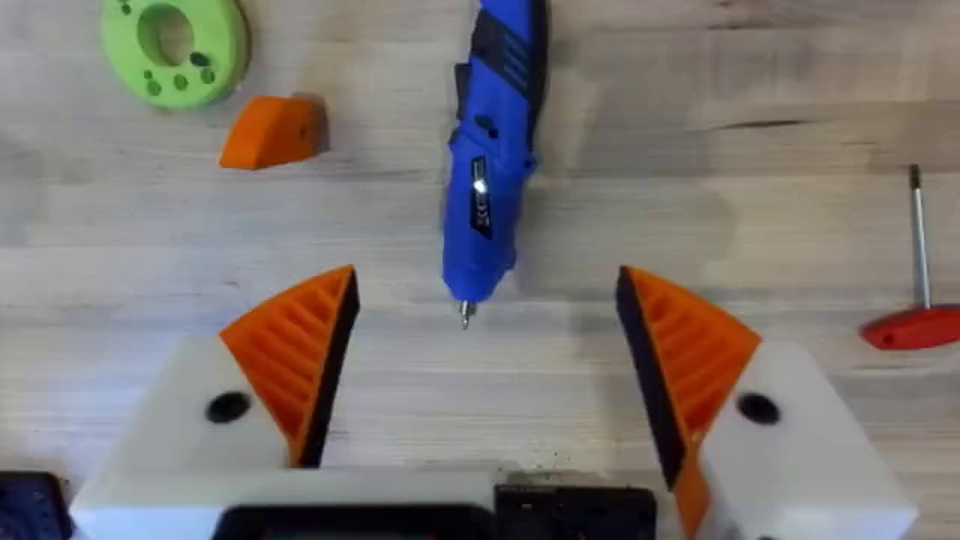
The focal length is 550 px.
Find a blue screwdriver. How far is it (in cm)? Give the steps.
Pixel: (501, 77)
Opposite edges: (452, 160), (536, 166)
Size in pixels = √((536 - 452)² + (166 - 160)²) = 84 px
Physical size ≈ 5.3 cm
Distance = focal length · physical size / size in pixels = 550 · 5.3 / 84 = 34.7 cm
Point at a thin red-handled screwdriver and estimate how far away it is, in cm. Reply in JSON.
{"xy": [921, 327], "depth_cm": 36.7}
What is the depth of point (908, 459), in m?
0.411
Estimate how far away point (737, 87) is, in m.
0.350
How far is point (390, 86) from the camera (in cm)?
36.4
